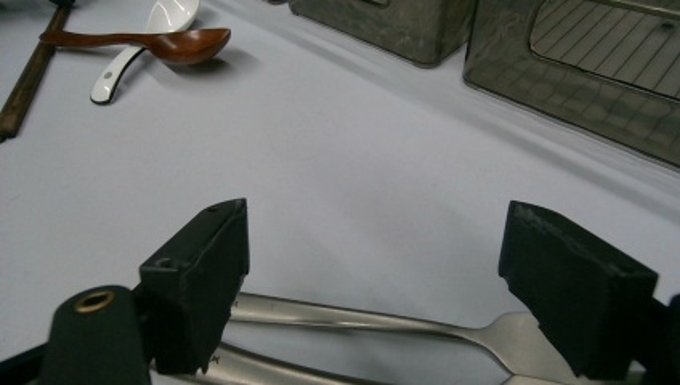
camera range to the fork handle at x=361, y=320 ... 13 centimeters.
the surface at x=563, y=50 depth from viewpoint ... 22 centimeters.
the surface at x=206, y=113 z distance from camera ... 22 centimeters.
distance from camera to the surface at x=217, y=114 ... 22 centimeters.
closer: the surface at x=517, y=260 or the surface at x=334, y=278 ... The surface at x=517, y=260.
